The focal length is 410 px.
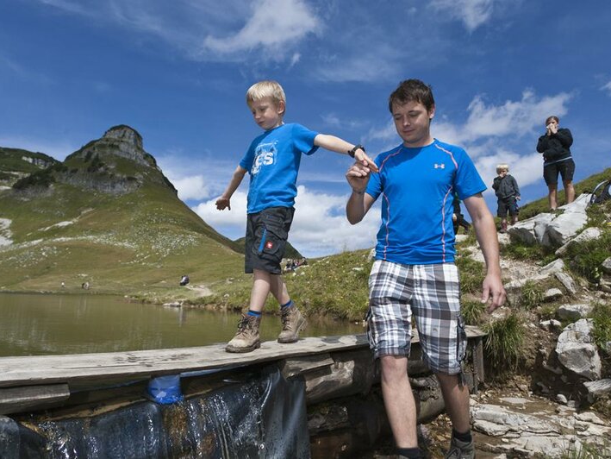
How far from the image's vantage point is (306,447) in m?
3.80

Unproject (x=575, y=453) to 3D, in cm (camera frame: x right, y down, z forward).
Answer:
(218, 181, 337)

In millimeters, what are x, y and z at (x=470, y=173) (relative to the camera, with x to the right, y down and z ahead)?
(1544, -521, 3856)

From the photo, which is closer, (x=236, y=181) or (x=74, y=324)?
(x=236, y=181)

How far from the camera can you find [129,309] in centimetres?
1924

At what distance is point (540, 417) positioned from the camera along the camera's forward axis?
16.1 ft

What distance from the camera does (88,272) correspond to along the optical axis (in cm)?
6628

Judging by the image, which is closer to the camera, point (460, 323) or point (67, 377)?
point (67, 377)

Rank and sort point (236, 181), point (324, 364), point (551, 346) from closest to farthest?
1. point (324, 364)
2. point (236, 181)
3. point (551, 346)

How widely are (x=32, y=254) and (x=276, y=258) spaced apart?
3519 inches

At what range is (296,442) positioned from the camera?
147 inches

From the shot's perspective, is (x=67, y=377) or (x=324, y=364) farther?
(x=324, y=364)

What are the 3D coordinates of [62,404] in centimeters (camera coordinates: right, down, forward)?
(-175, 126, 288)

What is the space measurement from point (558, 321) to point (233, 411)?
527cm

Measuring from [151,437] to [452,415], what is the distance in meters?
2.57

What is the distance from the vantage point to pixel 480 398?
578cm

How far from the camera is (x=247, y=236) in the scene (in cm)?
428

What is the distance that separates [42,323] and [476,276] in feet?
38.5

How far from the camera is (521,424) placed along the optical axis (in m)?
4.61

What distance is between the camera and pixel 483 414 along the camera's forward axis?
16.1 ft

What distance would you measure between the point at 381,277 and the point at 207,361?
1689mm

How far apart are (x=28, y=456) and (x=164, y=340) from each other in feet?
21.0

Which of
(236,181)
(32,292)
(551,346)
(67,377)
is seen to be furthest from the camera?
(32,292)
